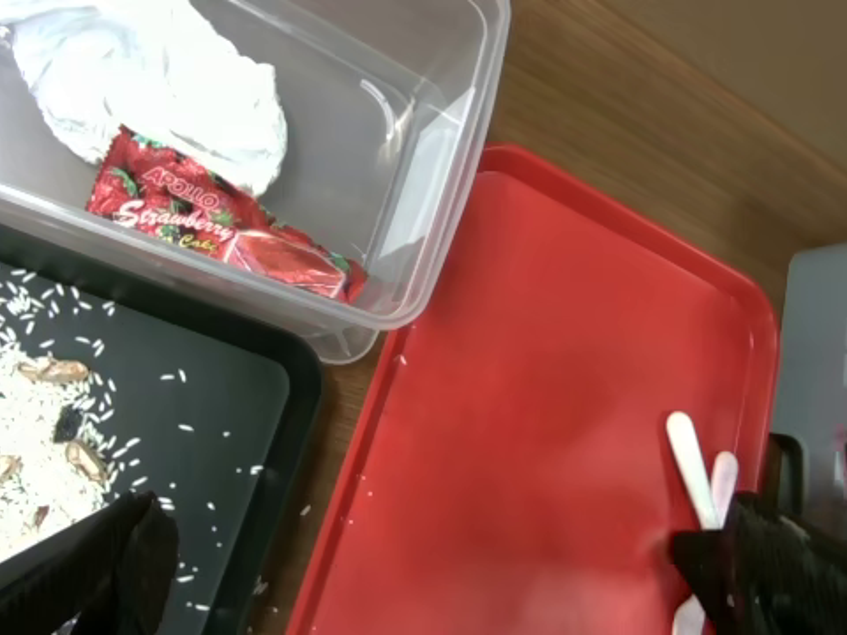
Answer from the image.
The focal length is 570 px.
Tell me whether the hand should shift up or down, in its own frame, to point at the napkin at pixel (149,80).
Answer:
Move the gripper up.
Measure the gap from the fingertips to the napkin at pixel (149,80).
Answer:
Estimated at 266 mm.
